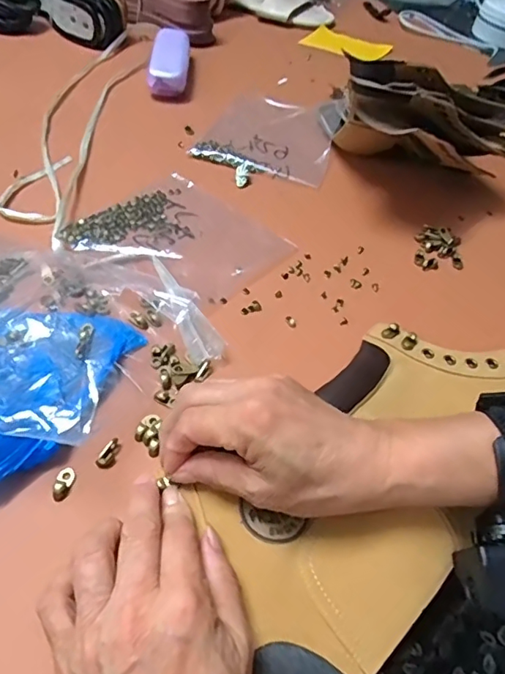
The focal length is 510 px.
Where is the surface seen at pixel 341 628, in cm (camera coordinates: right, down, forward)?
(4.5, 14.6, 25.7)

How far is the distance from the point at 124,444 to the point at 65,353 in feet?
0.278

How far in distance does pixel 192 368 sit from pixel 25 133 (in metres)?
0.354

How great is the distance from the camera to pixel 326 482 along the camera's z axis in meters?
0.250

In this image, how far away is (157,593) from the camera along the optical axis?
0.219 m

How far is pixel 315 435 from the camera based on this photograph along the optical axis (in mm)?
253

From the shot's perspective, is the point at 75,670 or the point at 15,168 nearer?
the point at 75,670

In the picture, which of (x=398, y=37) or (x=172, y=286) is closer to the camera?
(x=172, y=286)

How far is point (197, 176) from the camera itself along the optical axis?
1.666ft

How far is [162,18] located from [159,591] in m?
0.747

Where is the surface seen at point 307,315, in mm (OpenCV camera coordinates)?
(44, -17, 402)

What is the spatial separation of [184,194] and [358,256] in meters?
0.176

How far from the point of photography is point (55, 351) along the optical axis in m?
0.352

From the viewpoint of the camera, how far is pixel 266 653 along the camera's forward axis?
0.246m

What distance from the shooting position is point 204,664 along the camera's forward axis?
0.204m

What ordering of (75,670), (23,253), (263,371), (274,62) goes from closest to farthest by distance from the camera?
(75,670)
(263,371)
(23,253)
(274,62)

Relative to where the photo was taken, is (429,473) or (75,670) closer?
(75,670)

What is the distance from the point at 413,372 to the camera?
36.7 centimetres

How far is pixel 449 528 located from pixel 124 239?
329 mm

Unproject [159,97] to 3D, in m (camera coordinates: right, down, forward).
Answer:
(-0.110, -0.282, 0.602)

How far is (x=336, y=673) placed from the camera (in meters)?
0.248

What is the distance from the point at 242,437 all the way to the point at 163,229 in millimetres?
258

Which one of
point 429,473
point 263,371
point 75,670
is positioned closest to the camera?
point 75,670
